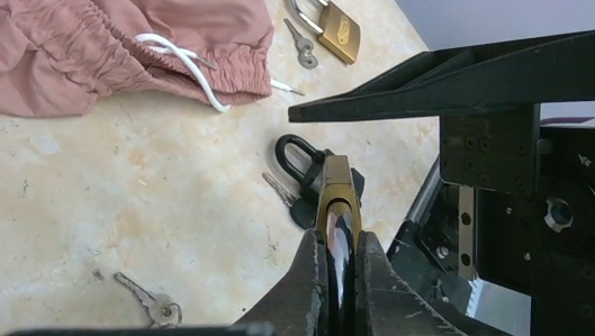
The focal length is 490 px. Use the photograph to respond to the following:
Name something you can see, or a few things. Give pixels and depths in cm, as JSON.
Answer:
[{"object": "small key", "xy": [148, 300], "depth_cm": 30.6}]

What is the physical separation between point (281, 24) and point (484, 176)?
36.0 cm

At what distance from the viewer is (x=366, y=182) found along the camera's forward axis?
0.495 meters

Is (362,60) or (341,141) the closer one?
(341,141)

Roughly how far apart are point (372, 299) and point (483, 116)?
0.131 meters

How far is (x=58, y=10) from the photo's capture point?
0.290m

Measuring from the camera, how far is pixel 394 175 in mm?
534

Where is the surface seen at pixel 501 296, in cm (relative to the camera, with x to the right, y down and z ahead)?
(25.3, 15.9, 57.4)

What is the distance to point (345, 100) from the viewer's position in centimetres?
16.7

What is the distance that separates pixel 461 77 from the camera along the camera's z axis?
0.159 meters

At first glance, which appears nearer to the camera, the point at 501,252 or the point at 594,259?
the point at 594,259

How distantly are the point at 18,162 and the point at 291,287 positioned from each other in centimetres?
25.1

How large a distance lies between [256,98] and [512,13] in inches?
19.39

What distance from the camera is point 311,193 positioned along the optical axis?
41.8 centimetres

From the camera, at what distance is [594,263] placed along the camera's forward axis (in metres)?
0.161

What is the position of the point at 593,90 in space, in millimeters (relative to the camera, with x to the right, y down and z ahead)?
(92, -24, 142)

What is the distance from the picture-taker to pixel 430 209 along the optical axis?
537mm

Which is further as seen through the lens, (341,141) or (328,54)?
(328,54)
